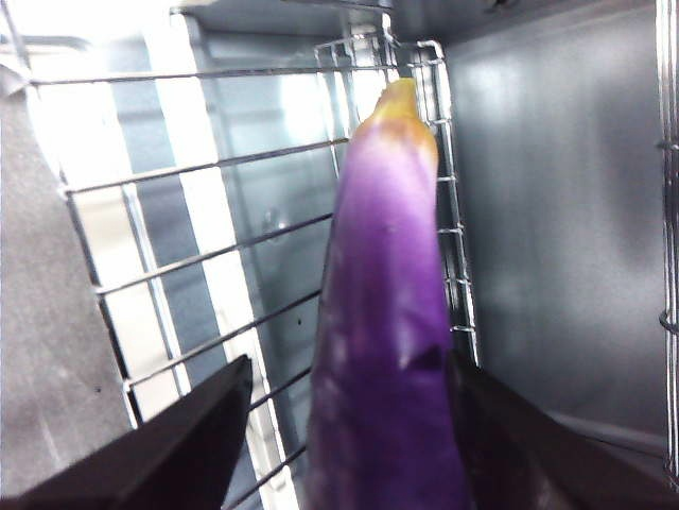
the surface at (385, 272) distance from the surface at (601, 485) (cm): 7
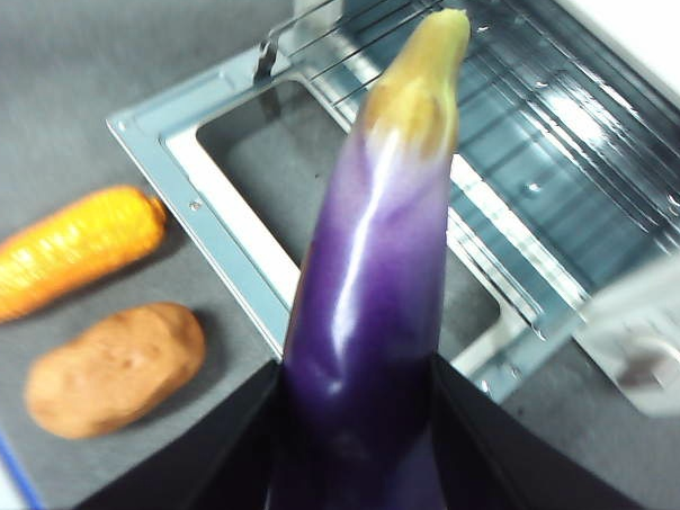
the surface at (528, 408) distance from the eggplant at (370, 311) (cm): 27
